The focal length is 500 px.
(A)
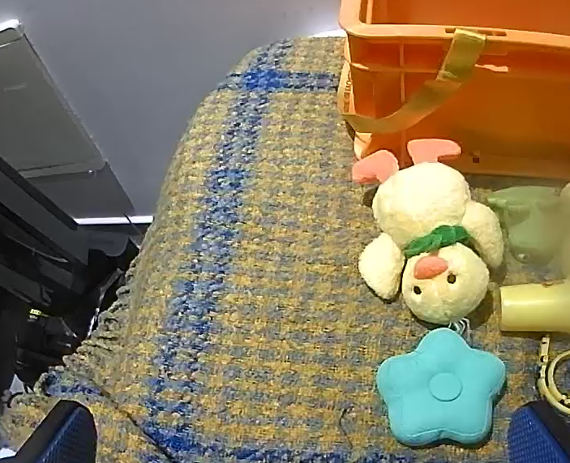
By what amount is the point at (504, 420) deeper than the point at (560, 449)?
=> By about 181mm.
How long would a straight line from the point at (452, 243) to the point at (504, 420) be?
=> My estimate is 114mm.
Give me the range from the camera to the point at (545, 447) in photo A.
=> It's 89mm away.
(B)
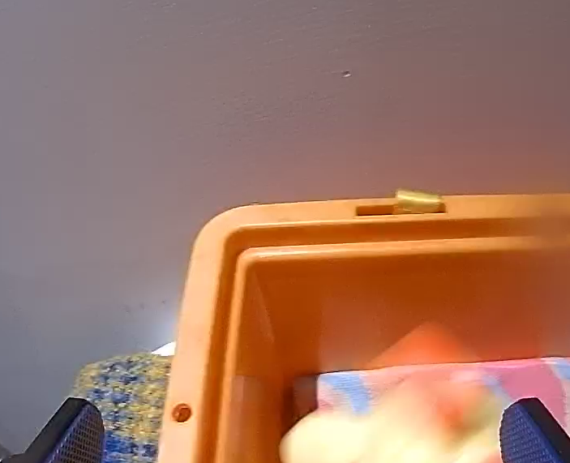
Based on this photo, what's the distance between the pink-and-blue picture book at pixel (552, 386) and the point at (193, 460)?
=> roughly 234mm
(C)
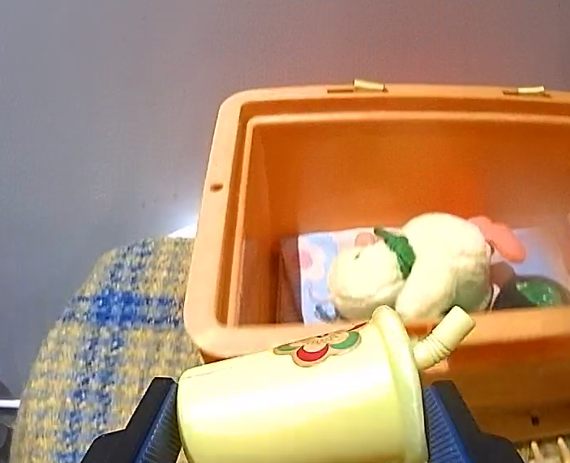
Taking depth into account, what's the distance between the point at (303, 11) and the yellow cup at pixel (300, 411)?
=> ~299mm
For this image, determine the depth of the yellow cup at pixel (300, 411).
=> Around 106mm.
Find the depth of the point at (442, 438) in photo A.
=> About 270mm from the camera.
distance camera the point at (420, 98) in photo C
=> I'd estimate 315mm.
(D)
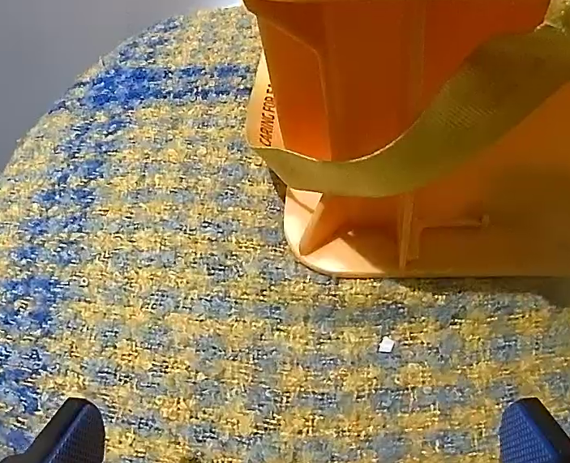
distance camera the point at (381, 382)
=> 156mm.
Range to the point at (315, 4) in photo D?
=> The depth is 90mm.
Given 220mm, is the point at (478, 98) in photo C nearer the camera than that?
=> no
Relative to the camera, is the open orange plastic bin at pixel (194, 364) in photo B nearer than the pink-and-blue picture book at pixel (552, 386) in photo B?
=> yes
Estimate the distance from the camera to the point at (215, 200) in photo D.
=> 201mm, roughly.
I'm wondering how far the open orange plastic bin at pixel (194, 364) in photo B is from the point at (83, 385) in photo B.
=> Somewhere around 200mm.
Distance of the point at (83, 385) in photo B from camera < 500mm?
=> yes
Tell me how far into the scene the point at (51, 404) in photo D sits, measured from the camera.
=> Maybe 156mm.
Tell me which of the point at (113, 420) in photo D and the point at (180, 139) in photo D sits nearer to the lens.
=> the point at (113, 420) in photo D
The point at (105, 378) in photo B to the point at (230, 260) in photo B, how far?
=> It comes to 175mm.
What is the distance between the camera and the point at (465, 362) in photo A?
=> Somewhere near 271mm.
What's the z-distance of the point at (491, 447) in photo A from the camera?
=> The point at (491, 447) in photo A sits about 260mm away.
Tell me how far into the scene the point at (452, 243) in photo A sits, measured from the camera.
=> The point at (452, 243) in photo A sits about 280mm away.
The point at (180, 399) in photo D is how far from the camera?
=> Estimated at 156mm.
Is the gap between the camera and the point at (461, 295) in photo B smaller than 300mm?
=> yes
